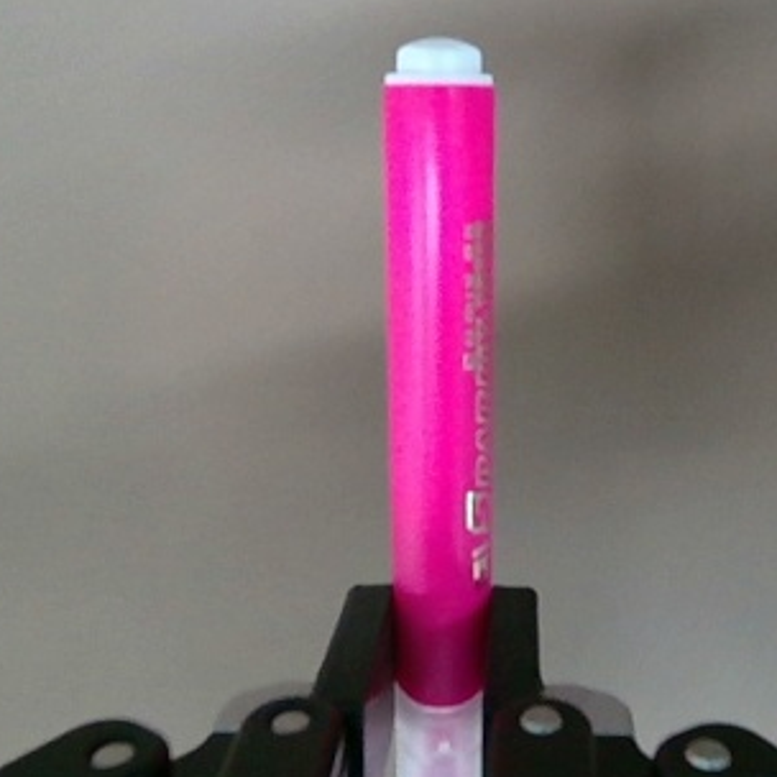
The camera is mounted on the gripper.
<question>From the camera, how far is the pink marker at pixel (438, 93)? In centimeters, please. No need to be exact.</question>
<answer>~13cm.</answer>
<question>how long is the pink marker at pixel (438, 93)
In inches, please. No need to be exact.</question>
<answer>~4in.</answer>
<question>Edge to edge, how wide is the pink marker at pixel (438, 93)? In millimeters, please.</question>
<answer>~14mm.</answer>
